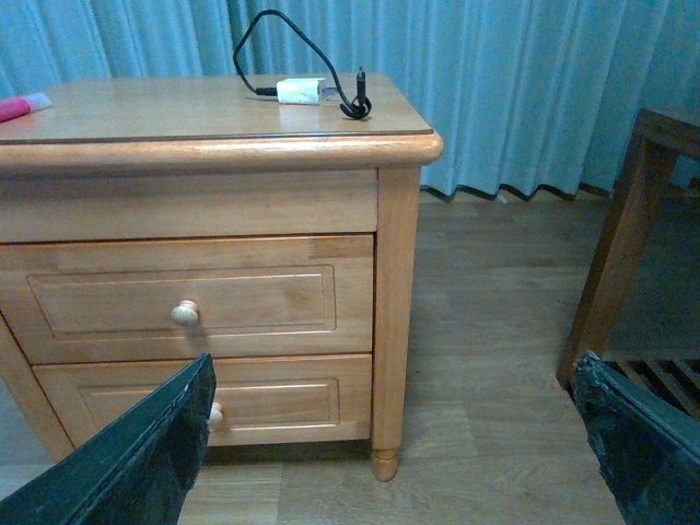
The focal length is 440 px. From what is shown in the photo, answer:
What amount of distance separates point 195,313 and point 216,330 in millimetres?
37

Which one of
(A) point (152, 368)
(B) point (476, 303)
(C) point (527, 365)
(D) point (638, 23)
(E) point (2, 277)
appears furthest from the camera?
(D) point (638, 23)

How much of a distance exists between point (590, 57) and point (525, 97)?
0.196 metres

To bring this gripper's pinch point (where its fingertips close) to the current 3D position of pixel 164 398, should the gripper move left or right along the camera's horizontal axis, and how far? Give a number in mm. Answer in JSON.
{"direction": "left", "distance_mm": 43}

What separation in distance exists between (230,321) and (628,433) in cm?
40.2

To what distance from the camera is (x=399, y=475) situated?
62.0 cm

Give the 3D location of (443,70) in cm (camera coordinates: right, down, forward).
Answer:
(27.4, -58.3, 127.8)

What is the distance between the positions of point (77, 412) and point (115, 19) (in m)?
1.072

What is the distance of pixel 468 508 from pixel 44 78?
4.742 feet

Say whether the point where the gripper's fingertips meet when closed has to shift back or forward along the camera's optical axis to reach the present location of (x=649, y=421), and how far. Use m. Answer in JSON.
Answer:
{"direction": "back", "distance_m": 0.024}

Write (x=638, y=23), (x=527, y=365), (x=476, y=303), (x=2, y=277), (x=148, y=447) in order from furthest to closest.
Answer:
(x=638, y=23), (x=476, y=303), (x=527, y=365), (x=2, y=277), (x=148, y=447)

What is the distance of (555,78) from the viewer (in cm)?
127.4

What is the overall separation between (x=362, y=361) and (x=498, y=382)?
0.394 m

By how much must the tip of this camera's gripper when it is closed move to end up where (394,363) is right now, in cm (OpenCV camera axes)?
(4.0, 8.3, 38.0)

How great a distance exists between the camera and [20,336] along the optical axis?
0.441 metres

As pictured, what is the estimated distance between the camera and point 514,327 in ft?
2.925

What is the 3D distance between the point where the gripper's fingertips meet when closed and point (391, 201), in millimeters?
291

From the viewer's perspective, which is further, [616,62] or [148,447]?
[616,62]

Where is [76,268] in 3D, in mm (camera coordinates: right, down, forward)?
(-256, 1, 403)

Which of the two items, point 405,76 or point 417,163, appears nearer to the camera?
point 417,163

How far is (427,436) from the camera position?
26.56 inches

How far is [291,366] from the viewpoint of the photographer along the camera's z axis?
1.566 feet

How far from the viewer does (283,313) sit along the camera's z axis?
440 millimetres

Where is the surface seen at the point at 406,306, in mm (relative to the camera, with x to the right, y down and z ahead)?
(56, 39, 440)

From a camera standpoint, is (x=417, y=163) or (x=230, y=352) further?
(x=230, y=352)

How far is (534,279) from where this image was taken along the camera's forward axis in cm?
104.0

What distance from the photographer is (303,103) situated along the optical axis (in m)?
0.455
